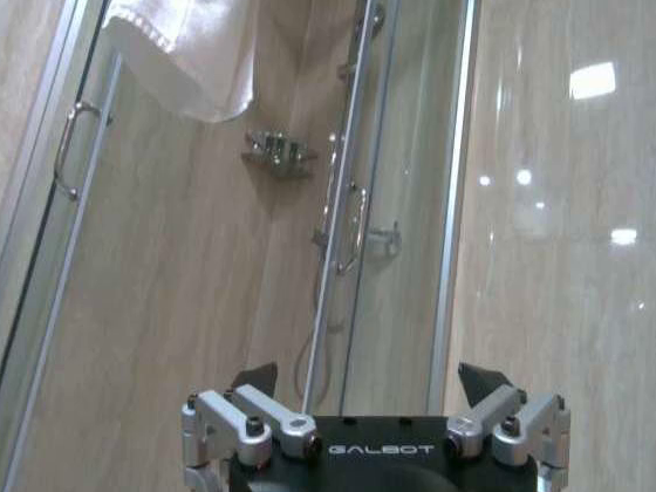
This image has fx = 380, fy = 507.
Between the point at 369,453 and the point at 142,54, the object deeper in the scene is the point at 142,54.
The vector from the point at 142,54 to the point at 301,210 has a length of 97.0 centimetres.
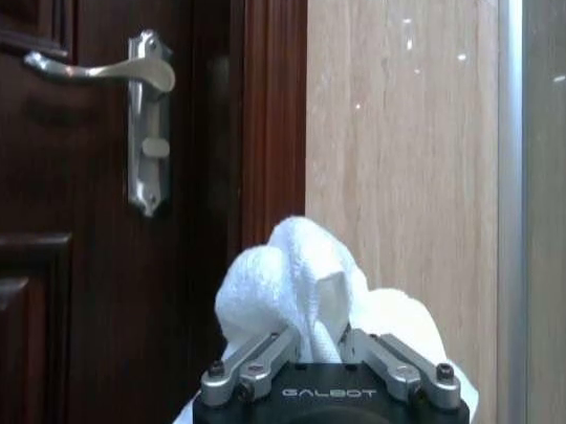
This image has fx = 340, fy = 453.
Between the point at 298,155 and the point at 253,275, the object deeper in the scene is the point at 298,155.
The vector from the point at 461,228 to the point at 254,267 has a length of 49.8 centimetres.
